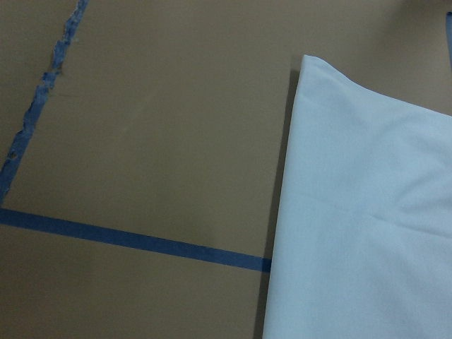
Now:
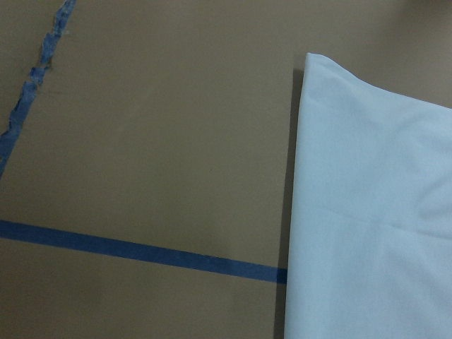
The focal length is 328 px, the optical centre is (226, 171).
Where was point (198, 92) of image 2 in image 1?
[196, 94]
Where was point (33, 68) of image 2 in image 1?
[45, 73]
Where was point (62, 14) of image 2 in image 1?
[72, 23]
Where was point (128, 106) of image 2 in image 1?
[131, 107]
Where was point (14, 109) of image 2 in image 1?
[28, 111]
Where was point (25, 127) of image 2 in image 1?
[38, 127]
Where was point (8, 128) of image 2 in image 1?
[22, 128]
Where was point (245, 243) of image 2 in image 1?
[236, 233]
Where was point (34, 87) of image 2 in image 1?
[46, 91]
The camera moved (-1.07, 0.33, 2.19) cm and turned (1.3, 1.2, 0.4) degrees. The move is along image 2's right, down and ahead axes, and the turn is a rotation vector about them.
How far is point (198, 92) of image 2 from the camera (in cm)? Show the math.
Same point in image 1: (196, 94)
Lens distortion: small
With the camera's turn undone = (196, 94) rotated by (-1.3, -1.2, -0.4) degrees = (189, 102)
Shift in y = 102 - 92 = 10 px
Pixels from centre = 102 - 171 = -69 px
Depth = (focal length * move down - pixels from centre * move ahead) / shift = (328 * 0.33 - (-69) * 2.19) / 10 = (108.24 - (-151.11)) / 10 = 259.35 / 10 = 25.9 cm
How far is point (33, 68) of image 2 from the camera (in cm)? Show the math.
Same point in image 1: (45, 73)
Lens distortion: small
With the camera's turn undone = (45, 73) rotated by (-1.3, -1.2, -0.4) degrees = (36, 81)
Shift in y = 81 - 68 = 13 px
Pixels from centre = 81 - 171 = -90 px
Depth = (focal length * move down - pixels from centre * move ahead) / shift = (328 * 0.33 - (-90) * 2.19) / 13 = (108.24 - (-197.1)) / 13 = 305.34 / 13 = 23.5 cm
